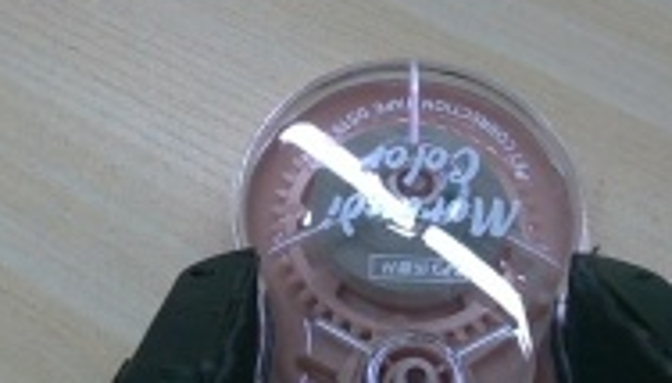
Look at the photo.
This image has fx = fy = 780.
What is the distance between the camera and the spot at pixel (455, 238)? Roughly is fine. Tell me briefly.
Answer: The depth is 0.10 m.
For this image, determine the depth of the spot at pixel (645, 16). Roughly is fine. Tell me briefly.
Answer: 0.15 m, roughly.
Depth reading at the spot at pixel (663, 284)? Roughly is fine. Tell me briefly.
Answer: 0.09 m, roughly.
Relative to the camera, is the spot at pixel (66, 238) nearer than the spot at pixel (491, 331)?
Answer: no
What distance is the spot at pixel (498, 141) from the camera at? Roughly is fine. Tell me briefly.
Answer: Looks like 0.10 m.
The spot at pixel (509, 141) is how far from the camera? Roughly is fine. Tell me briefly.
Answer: 0.10 m or so.
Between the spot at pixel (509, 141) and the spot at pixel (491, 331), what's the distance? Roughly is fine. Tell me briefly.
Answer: ~0.03 m
